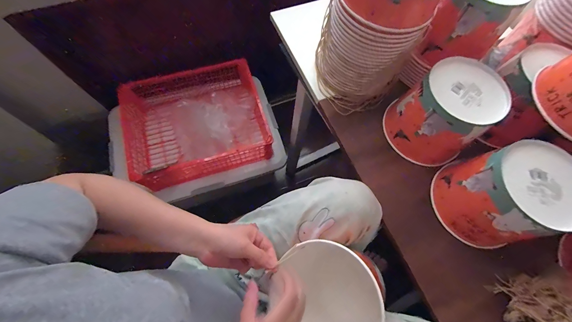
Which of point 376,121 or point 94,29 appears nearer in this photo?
point 376,121

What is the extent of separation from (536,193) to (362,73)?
334mm

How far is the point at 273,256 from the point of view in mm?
352

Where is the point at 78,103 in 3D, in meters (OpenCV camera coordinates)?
(-0.661, -0.183, 0.774)

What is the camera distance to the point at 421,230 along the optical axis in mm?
461

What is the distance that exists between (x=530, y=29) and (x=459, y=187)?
1.238 ft

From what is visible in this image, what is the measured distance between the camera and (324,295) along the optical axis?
0.46m

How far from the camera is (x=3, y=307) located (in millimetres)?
162

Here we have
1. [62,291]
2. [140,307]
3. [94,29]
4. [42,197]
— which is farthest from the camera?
[94,29]

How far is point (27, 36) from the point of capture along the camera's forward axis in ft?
1.88

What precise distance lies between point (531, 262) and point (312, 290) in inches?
15.18

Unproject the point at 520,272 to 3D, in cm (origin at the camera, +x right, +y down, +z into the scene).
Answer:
(40.4, 19.1, 41.9)

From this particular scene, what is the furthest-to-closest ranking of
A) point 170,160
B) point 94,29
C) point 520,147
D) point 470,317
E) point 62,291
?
point 170,160 → point 94,29 → point 470,317 → point 520,147 → point 62,291

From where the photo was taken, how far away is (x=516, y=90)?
17.08 inches

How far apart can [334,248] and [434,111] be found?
1.018 ft

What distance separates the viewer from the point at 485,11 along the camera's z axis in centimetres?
39.4

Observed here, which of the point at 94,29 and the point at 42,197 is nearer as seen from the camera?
the point at 42,197

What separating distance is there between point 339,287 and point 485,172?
0.31 m

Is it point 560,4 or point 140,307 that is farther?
point 560,4

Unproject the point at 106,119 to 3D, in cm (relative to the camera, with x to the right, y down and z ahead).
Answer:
(-67.3, -15.5, 91.3)

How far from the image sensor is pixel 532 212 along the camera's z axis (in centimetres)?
33.4

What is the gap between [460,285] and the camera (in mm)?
424

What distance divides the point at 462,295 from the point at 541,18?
535 mm
